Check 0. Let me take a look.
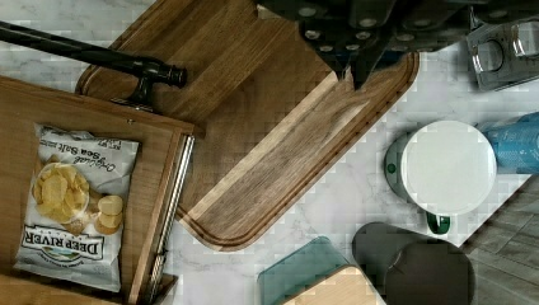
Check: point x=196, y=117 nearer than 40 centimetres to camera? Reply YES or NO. NO
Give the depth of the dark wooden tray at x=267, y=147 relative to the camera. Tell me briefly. 52.4 centimetres.
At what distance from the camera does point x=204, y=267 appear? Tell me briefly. 52.7 centimetres, roughly.
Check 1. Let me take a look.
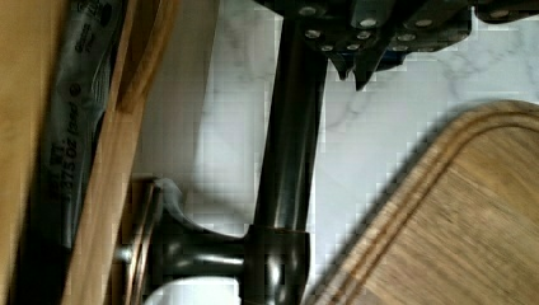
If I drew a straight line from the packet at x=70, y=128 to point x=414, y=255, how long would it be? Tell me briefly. 18.3 centimetres
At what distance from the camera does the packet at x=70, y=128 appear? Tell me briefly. Maybe 11.6 centimetres.
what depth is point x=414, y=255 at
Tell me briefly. Looks like 21.7 centimetres.
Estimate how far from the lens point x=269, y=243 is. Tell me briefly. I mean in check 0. It's 53.1 centimetres away.
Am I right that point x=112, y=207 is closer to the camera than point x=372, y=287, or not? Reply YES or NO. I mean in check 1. YES
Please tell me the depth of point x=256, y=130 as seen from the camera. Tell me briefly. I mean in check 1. Somewhere near 23.9 centimetres.
